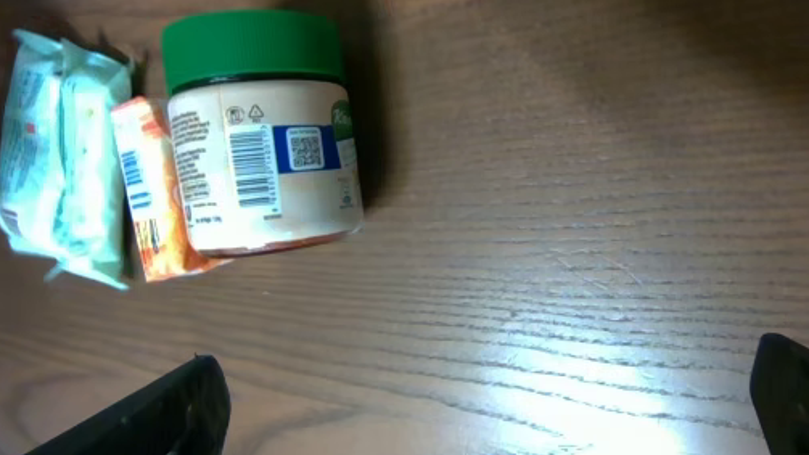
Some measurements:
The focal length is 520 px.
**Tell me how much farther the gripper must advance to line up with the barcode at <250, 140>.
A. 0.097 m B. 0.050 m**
A

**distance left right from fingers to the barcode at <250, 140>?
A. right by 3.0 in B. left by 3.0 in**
B

